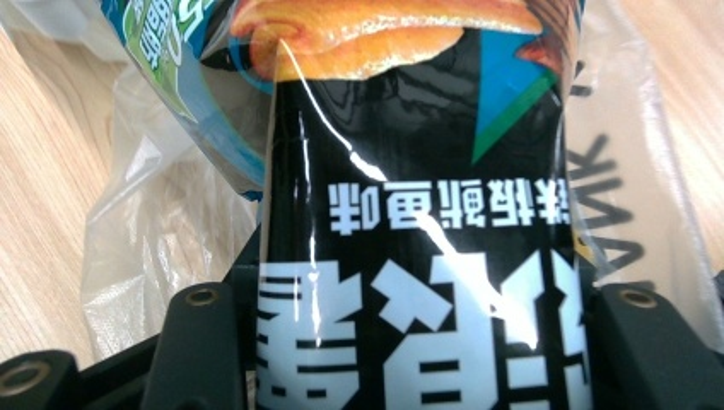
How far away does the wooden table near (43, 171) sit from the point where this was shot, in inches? 7.5 in.
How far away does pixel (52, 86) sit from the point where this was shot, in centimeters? 20.0 cm.
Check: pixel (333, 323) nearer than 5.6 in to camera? Yes.
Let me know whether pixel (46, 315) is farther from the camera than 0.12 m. Yes.
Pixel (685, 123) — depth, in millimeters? 280 mm.
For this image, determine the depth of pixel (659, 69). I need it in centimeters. 28.7 cm.
